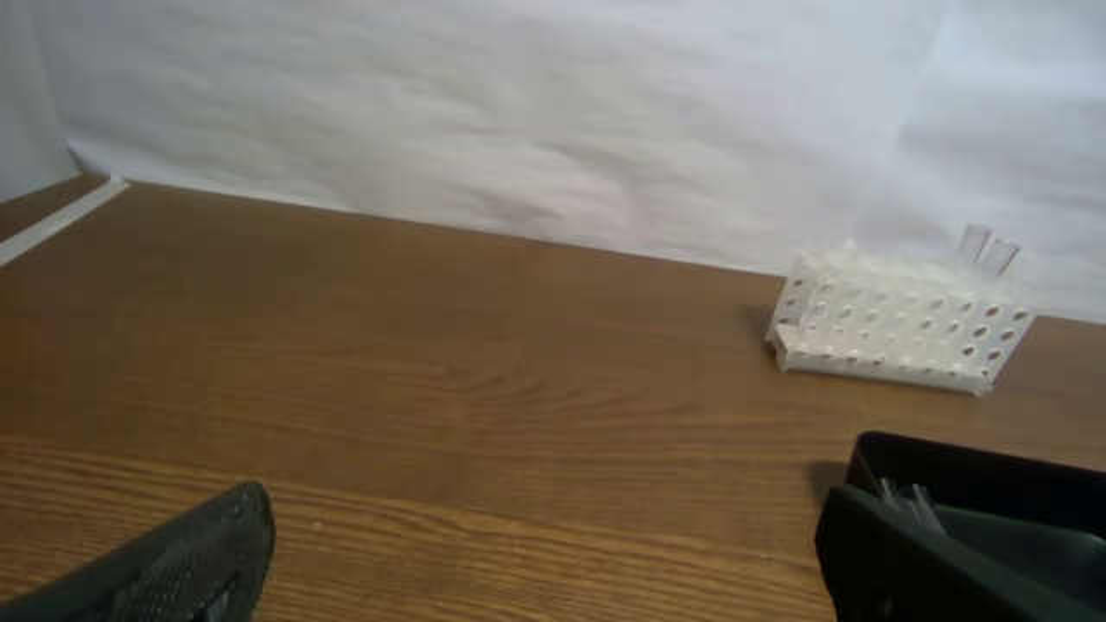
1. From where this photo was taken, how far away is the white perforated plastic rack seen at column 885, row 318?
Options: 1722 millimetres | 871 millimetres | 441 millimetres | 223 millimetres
441 millimetres
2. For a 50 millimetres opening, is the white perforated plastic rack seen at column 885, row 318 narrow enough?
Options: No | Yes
No
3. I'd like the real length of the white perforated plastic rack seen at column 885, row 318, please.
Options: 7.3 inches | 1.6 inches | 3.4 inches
7.3 inches
